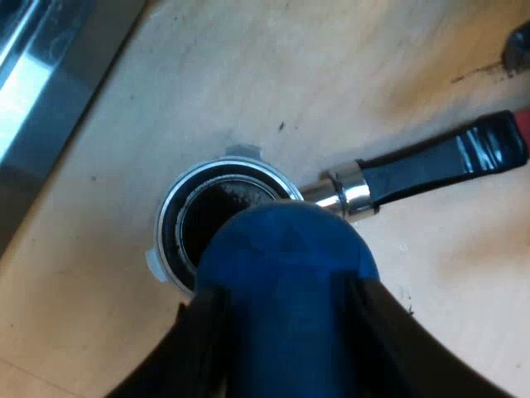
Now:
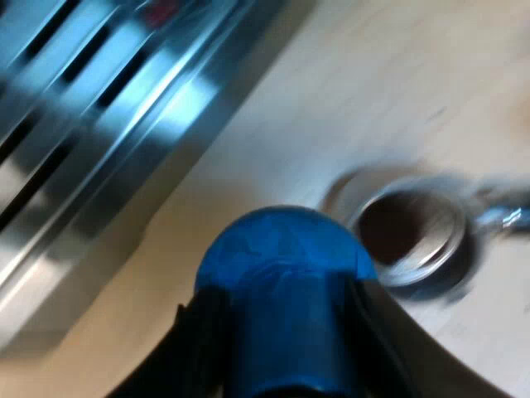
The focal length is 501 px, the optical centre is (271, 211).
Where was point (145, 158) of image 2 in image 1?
out of view
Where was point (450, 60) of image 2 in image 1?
[293, 64]
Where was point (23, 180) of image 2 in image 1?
out of view
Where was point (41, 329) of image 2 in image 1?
out of view
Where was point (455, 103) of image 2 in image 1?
[305, 107]
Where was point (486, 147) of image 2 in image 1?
[345, 146]
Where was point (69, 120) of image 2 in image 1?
out of view
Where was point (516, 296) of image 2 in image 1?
[405, 293]
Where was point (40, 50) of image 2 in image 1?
out of view
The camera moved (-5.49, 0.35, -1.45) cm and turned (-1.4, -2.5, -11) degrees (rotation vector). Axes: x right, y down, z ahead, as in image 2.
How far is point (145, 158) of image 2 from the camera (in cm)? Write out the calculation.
Match in image 1: out of view, so can't triangulate
Depth ≈ 18.7 cm
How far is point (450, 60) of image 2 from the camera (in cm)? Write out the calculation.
Match in image 1: (293, 64)
Lens distortion: small
Corrected for the turn = (293, 64) rotated by (1.4, 2.5, 11) degrees = (344, 59)
Disparity in x = 344 - 450 = -106 px
Pixels from centre = 344 - 271 = 73 px
Depth = (focal length · move right - pixels from centre · move ahead) / disparity = (501 · (-5.49) - 73 · (-1.45)) / (-106) = (-2750.49 - (-105.85)) / (-106) = -2644.64 / (-106) = 24.9 cm
